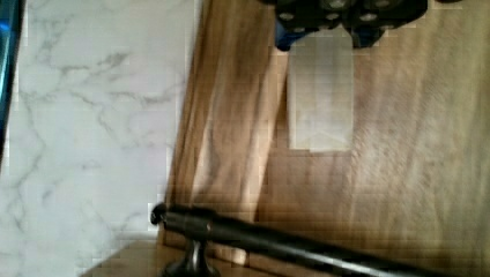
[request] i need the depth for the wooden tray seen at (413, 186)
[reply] 31.0 centimetres
